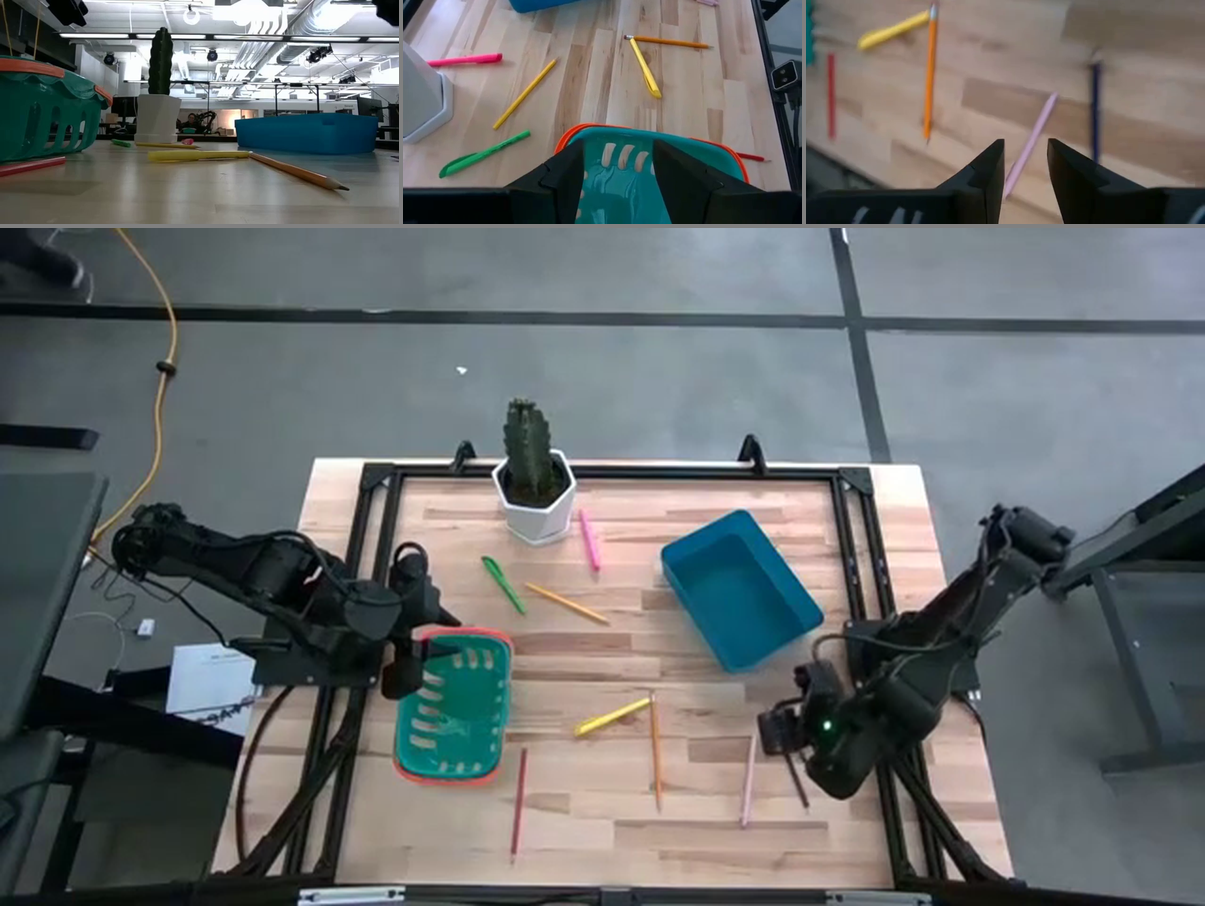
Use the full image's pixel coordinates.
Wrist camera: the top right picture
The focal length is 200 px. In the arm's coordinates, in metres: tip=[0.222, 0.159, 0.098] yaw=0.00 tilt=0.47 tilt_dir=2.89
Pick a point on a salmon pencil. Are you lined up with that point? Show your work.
Salmon pencil: pixel (1033, 140)
Where the gripper would land: (1068, 105)
Offset right in the image ≈ -0.034 m
Offset up in the image ≈ -0.042 m
Image right, in the arm's axes = (cos(yaw), sin(yaw)) = (cos(0.00), sin(0.00)) = (1.000, 0.000)
Image up, in the arm's axes = (-sin(yaw), cos(yaw)) = (0.000, 1.000)
Move = offset right × image right + offset up × image up = -0.034 × (1.000, 0.000) + (-0.042) × (0.000, 1.000) = (-0.034, -0.042) m
New position = tip + move = (0.222, 0.159) + (-0.034, -0.042) = (0.188, 0.117) m
Distance to move = √((-0.034)² + (-0.042)²) = 0.054 m
Lined up (within 0.02 m)? 0.054 ≥ 0.02, so no
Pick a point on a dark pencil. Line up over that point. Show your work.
Dark pencil: pixel (1094, 105)
Where the gripper would land: (1068, 105)
Offset right in the image ≈ 0.025 m
Offset up in the image ≈ 0.002 m
Image right, in the arm's axes = (cos(yaw), sin(yaw)) = (cos(0.00), sin(0.00)) = (1.000, 0.000)
Image up, in the arm's axes = (-sin(yaw), cos(yaw)) = (0.000, 1.000)
Move = offset right × image right + offset up × image up = 0.025 × (1.000, 0.000) + 0.002 × (0.000, 1.000) = (0.025, 0.002) m
New position = tip + move = (0.222, 0.159) + (0.025, 0.002) = (0.247, 0.161) m
Distance to move = √(0.025² + 0.002²) = 0.025 m
Already lined up (within 0.02 m)? 0.025 ≥ 0.02, so no
